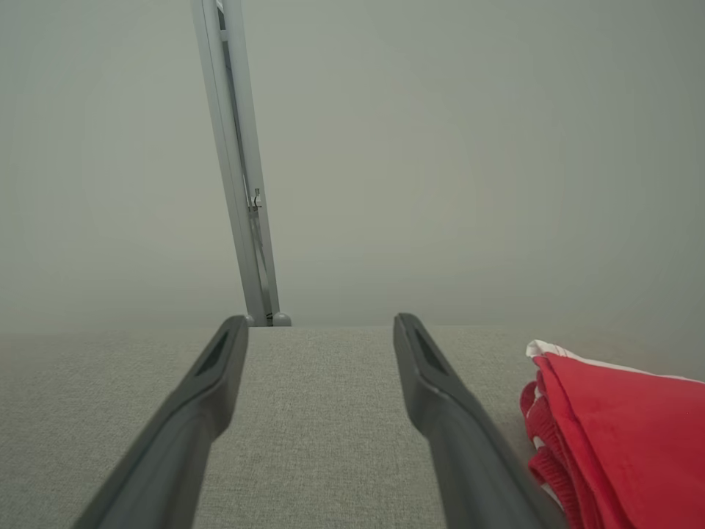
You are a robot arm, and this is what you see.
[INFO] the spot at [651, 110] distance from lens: 601mm.
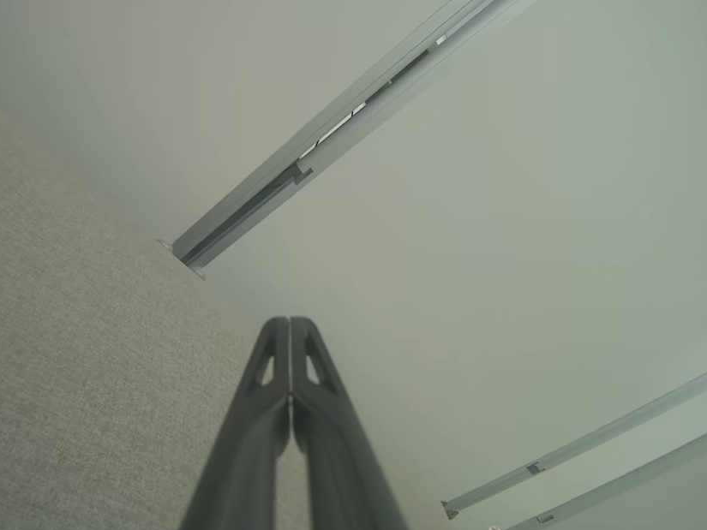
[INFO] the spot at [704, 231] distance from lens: 874mm.
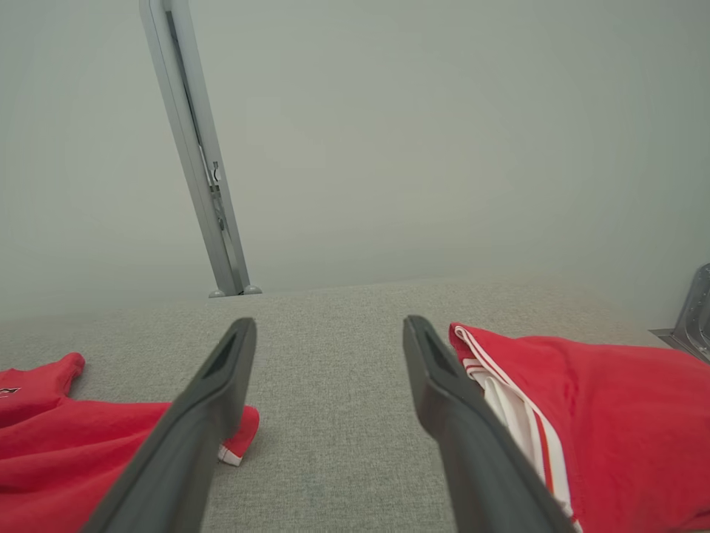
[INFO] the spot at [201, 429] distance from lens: 66mm.
